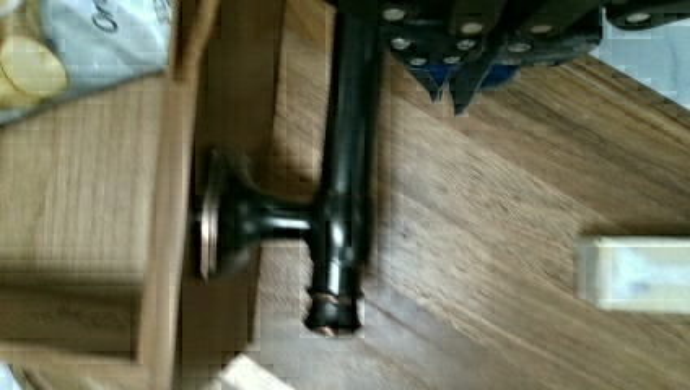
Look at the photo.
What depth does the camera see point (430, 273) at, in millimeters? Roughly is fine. 261 millimeters
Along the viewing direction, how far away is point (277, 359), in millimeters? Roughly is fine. 268 millimeters
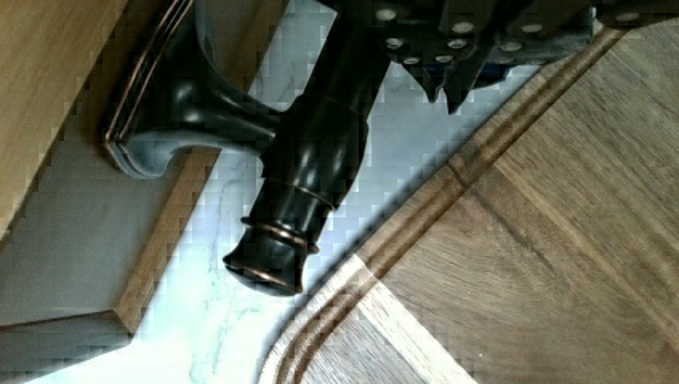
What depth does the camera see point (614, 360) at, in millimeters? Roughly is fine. 212 millimeters
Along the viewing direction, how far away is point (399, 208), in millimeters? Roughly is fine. 215 millimeters
